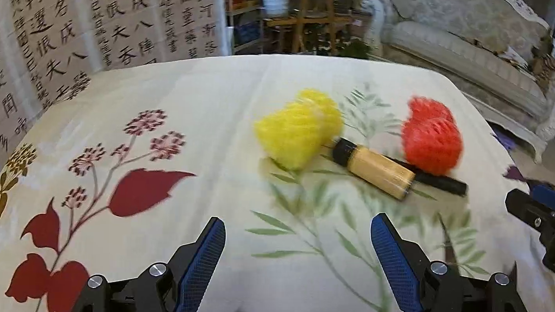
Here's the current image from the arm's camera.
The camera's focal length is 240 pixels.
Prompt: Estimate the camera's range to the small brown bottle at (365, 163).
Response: 18.2 cm, roughly.

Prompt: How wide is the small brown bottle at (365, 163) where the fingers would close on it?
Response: The small brown bottle at (365, 163): about 2.3 cm.

